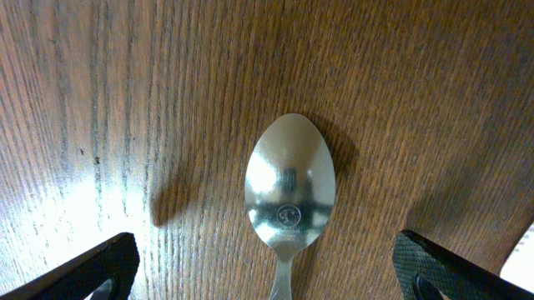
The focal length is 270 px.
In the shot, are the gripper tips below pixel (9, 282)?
No.
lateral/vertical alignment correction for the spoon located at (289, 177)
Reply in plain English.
To face the spoon located at (289, 177) head-on, the hand should translate 0.8 cm to the right and 2.9 cm up.
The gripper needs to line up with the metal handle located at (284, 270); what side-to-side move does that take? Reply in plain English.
I need to move sideways to line up with the metal handle located at (284, 270), and the move is 0.7 cm to the right.
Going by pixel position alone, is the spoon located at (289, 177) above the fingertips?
Yes.
